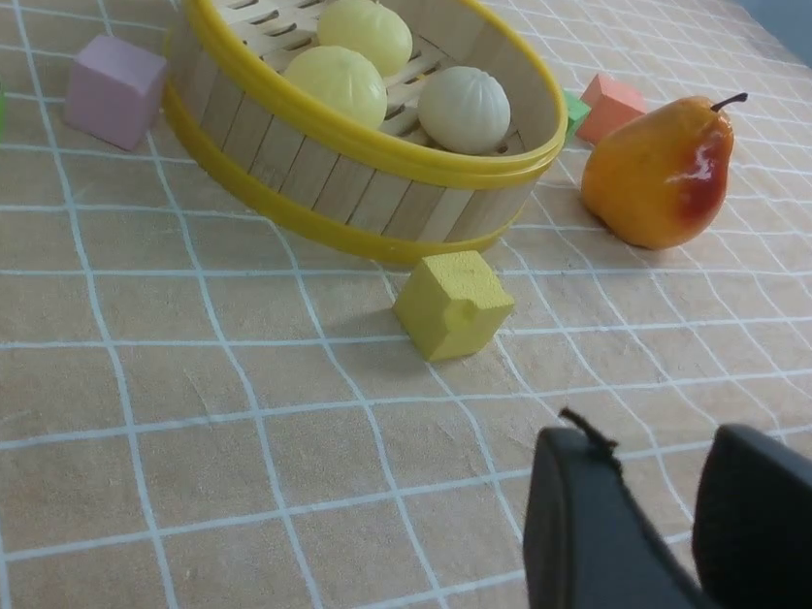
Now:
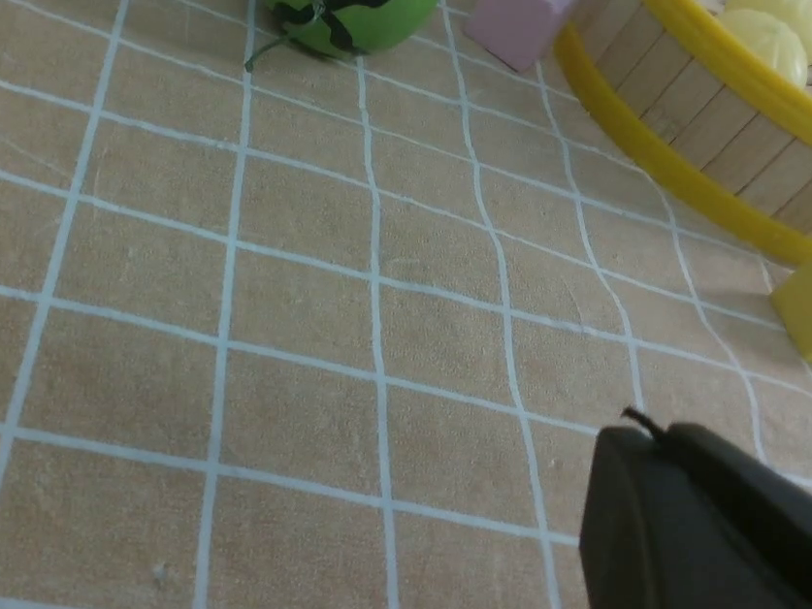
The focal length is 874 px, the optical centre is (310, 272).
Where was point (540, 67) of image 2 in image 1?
[152, 136]
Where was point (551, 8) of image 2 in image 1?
[136, 90]
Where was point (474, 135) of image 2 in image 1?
[85, 240]
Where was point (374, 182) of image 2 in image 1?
out of view
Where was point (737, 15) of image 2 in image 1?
[311, 55]
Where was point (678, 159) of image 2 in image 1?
[290, 203]
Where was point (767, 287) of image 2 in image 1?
[391, 298]
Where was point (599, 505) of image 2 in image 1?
on the gripper
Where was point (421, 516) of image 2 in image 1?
out of view
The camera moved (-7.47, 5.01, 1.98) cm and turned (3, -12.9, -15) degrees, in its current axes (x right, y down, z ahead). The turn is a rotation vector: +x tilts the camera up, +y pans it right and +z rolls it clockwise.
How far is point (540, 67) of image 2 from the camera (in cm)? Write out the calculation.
Same point in image 1: (152, 136)
Lens distortion: small
Corrected for the turn = (152, 136) rotated by (-3, 12.9, 15) degrees = (383, 173)
Shift in x = 383 - 540 = -157 px
Pixels from centre = 383 - 310 = 73 px
Depth = (focal length * move right - pixels from centre * move ahead) / shift = (874 * (-7.47) - 73 * 1.98) / (-157) = (-6528.78 - 144.54) / (-157) = -6673.32 / (-157) = 42.5 cm
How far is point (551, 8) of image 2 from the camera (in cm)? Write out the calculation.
Same point in image 1: (136, 90)
Lens distortion: small
Corrected for the turn = (136, 90) rotated by (-3, 12.9, 15) degrees = (379, 127)
Shift in x = 379 - 551 = -172 px
Pixels from centre = 379 - 310 = 69 px
Depth = (focal length * move right - pixels from centre * move ahead) / shift = (874 * (-7.47) - 69 * 1.98) / (-172) = (-6528.78 - 136.62) / (-172) = -6665.4 / (-172) = 38.8 cm
